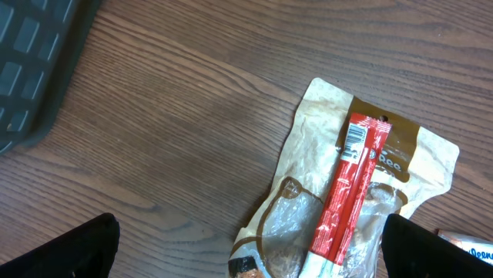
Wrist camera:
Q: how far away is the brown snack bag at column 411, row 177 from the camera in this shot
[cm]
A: About 22.4 cm from the camera.
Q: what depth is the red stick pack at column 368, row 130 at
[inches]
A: Its depth is about 8.4 in.
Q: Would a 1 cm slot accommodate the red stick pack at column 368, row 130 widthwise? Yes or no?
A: no
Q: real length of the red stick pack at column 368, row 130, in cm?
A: About 12.5 cm, I think.
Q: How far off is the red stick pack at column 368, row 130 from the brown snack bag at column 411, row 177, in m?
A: About 0.062 m, straight-line.
